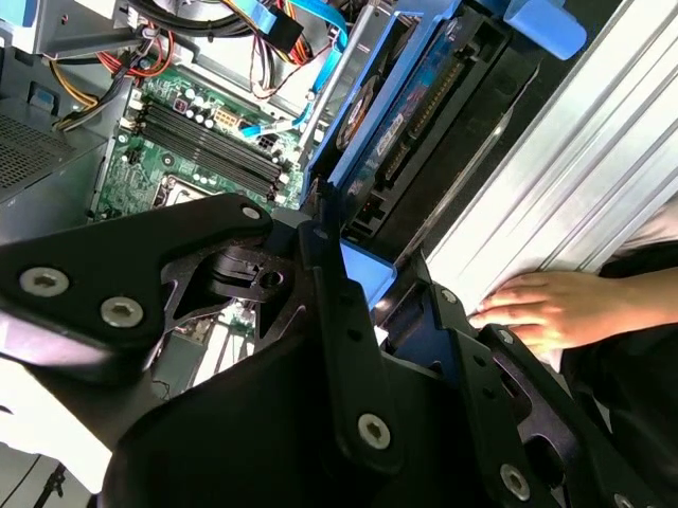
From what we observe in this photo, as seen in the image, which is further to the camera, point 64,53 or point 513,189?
point 513,189

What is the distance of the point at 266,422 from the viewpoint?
0.07 meters

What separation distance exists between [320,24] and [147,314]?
1.134 ft

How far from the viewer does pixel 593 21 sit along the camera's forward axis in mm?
202

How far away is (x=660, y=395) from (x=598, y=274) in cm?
25.6

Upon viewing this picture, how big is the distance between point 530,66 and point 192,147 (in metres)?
0.34

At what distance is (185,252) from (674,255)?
785mm

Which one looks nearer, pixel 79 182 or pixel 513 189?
pixel 79 182

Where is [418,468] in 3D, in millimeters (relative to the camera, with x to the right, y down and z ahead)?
(13, 36, 69)

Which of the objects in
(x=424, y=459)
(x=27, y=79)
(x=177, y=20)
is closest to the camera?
(x=424, y=459)

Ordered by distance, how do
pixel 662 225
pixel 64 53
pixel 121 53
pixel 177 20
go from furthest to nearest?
pixel 662 225 > pixel 121 53 > pixel 177 20 > pixel 64 53

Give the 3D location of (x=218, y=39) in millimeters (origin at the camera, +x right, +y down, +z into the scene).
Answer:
(-102, -183, 358)

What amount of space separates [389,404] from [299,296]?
0.04 meters

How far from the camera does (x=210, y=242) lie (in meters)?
0.09

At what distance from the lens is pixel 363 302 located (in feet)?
0.31

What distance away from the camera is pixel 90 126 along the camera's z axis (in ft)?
1.30

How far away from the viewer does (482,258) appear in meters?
0.47

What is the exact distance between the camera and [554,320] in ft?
1.48

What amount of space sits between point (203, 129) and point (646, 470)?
0.75 metres

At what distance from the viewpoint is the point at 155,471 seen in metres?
0.05

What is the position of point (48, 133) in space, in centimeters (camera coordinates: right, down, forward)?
(-25.2, -10.3, 36.1)

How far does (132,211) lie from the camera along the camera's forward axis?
43.1 cm

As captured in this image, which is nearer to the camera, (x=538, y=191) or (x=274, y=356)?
(x=274, y=356)
